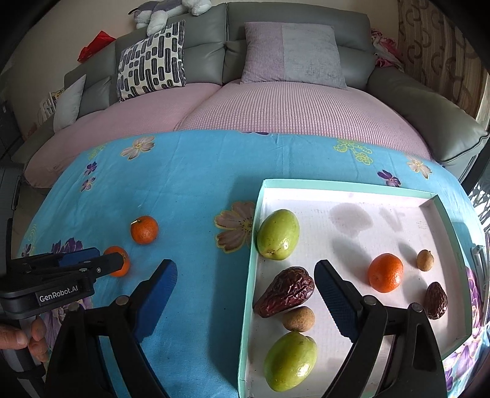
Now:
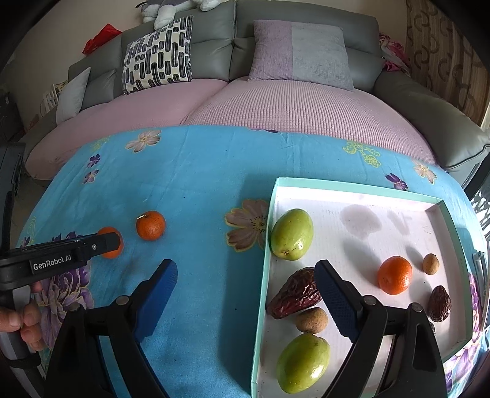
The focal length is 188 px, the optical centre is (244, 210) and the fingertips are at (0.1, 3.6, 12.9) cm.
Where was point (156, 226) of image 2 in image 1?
[149, 230]
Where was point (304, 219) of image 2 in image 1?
[289, 219]
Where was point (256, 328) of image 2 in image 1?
[242, 326]
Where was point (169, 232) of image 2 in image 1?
[163, 235]
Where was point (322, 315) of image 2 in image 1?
[309, 314]
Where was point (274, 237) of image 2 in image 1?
[260, 238]
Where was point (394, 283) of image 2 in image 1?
[384, 280]
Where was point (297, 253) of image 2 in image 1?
[282, 253]
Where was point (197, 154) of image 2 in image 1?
[189, 159]
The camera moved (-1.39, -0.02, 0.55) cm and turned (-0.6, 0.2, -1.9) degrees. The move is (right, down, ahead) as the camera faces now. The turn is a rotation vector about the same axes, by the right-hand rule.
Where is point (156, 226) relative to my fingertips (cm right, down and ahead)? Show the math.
Match in image 1: (149, 230)
Lens distortion: small
Without the rotation = (149, 230) rotated by (0.6, -0.2, 1.9) degrees = (148, 225)
Disparity in x = 148 - 156 = -8 px, too small to triangulate
Estimated depth ≈ 19.2 cm
Right of the camera ≈ -9.8 cm
Down from the camera ≈ 1.8 cm
From the fingertips = (right, down, depth) - fingertips = (-9.8, 1.8, 19.2) - (0.1, 3.6, 12.9) = (-9.9, -1.8, 6.3) cm
If I closed now, would that point be between the fingertips? no
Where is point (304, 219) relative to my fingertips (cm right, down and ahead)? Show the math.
Match in image 1: (289, 219)
Lens distortion: too large to triangulate
Estimated depth ≈ 16.4 cm
Right of the camera ≈ 5.5 cm
Down from the camera ≈ 0.8 cm
From the fingertips = (right, down, depth) - fingertips = (5.5, 0.8, 16.4) - (0.1, 3.6, 12.9) = (5.4, -2.8, 3.5) cm
If I closed now, would that point be between the fingertips? no
